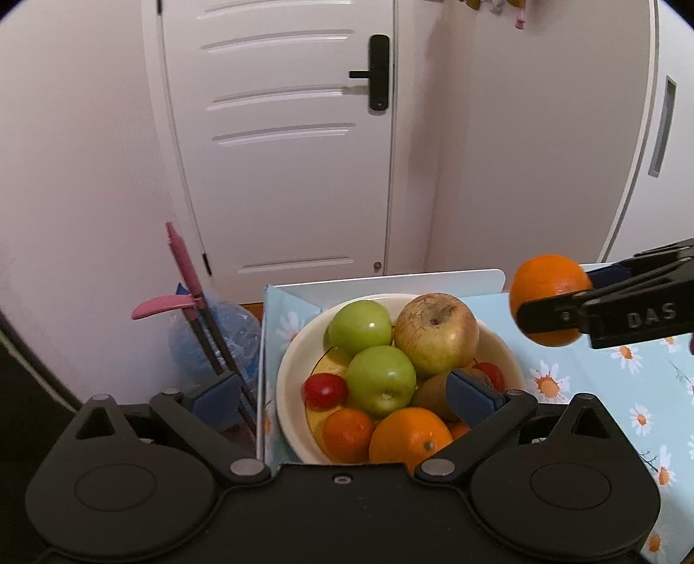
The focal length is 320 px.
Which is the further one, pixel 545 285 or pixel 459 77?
pixel 459 77

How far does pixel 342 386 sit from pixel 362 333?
0.148ft

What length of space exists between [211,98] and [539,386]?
1142mm

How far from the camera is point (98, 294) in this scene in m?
0.607

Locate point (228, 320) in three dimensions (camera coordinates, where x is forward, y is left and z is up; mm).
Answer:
(826, 306, -54)

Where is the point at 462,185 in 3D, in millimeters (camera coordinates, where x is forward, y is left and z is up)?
(975, -391, 382)

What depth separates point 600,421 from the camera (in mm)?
68

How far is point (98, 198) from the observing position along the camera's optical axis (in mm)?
593

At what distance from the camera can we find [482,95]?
71.9cm

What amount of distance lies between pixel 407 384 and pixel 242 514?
187 mm

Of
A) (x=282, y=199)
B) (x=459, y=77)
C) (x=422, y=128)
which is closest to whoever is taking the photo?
(x=459, y=77)

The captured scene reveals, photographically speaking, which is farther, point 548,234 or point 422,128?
point 422,128

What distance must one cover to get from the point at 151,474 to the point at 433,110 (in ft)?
3.990

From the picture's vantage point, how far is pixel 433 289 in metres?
0.345

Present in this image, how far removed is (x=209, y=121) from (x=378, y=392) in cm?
107.1

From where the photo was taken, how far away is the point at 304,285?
1.059 feet

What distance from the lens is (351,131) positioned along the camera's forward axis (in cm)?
100.7

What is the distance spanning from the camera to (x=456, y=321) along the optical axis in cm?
24.2

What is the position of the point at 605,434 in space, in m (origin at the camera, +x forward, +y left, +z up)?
(0.064, -0.074, -0.038)

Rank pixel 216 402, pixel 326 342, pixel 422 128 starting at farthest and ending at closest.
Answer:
pixel 422 128
pixel 326 342
pixel 216 402

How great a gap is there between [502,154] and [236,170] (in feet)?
2.844

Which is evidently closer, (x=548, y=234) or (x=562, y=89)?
(x=562, y=89)

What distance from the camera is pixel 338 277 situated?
1430 mm
